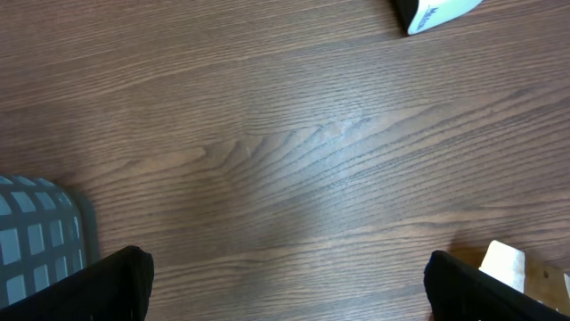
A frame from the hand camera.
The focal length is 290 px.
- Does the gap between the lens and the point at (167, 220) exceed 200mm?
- Yes.
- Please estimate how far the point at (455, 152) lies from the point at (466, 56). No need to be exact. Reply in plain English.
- Estimated: 111mm.
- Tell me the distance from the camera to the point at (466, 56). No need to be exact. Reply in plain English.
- I'd estimate 327mm.
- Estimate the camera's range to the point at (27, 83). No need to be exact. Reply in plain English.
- About 325mm from the camera.
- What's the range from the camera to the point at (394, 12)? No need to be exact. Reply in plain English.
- Looks like 329mm.
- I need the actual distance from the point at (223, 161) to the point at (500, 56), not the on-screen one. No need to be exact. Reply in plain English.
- My estimate is 336mm.
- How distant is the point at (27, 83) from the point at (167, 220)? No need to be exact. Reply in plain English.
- roughly 225mm
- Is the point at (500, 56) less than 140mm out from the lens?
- No.
